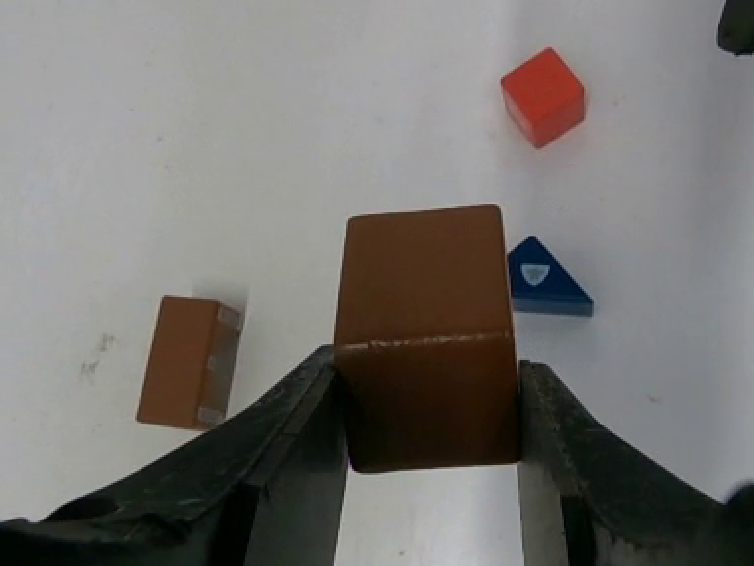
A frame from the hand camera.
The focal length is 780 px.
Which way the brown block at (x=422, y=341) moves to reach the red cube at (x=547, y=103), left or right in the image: right.
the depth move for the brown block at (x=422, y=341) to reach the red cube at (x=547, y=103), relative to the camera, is farther
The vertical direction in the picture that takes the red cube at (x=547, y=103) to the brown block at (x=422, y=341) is down.
